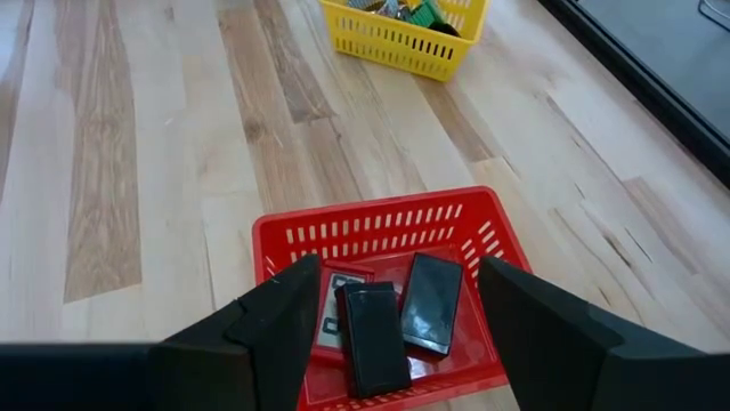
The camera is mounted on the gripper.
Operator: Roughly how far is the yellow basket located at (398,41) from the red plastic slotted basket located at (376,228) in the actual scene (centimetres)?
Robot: 20.3 cm.
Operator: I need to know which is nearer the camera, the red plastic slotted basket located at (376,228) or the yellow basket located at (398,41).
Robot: The red plastic slotted basket.
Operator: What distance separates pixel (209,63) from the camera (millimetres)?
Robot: 364 mm.
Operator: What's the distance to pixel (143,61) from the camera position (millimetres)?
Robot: 357 mm.
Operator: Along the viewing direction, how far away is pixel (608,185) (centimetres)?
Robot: 32.6 cm.
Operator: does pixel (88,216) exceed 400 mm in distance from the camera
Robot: No.
